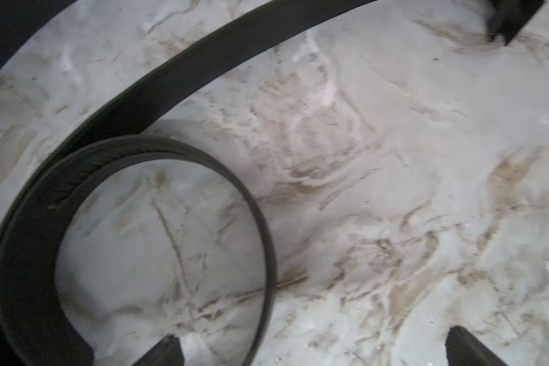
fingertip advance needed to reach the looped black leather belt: 2.8 cm
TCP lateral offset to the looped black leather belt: Left: 14.9 cm
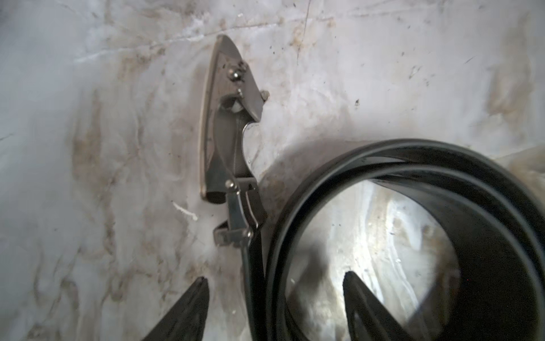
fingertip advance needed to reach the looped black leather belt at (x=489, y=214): 0.7 cm
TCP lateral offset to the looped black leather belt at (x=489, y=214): Right: 9.8 cm
